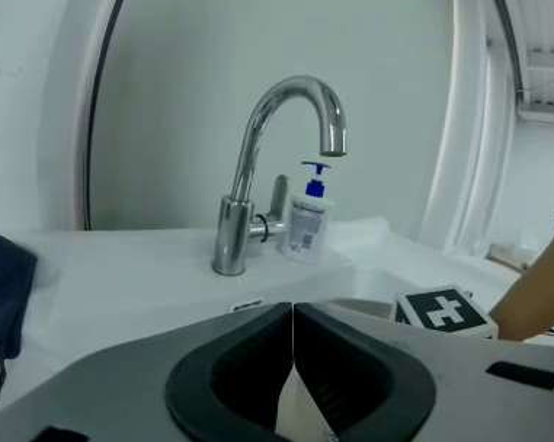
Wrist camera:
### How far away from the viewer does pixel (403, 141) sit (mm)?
803

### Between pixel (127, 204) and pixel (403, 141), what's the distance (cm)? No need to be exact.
97

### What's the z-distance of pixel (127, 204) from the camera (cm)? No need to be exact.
39

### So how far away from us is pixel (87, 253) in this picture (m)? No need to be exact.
0.24

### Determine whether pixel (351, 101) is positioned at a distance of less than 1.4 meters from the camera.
yes

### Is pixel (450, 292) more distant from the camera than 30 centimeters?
no

